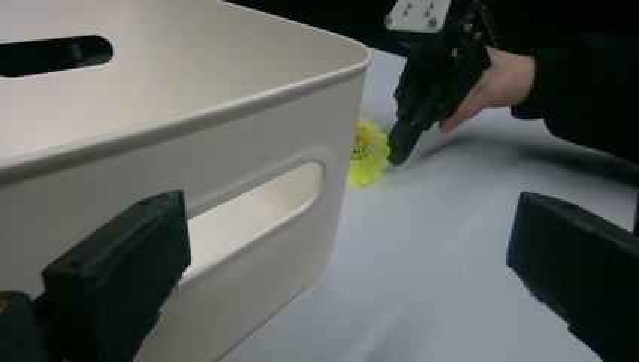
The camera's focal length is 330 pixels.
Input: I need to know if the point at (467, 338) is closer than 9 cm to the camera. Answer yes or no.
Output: No.
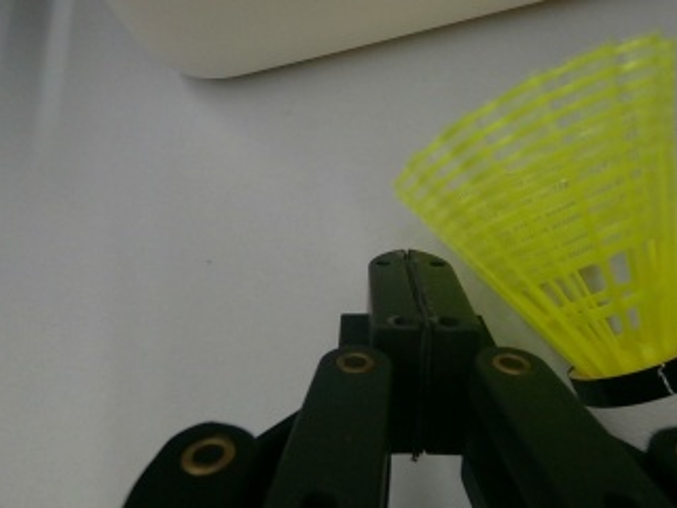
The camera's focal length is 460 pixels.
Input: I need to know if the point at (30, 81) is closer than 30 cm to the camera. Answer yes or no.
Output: Yes.
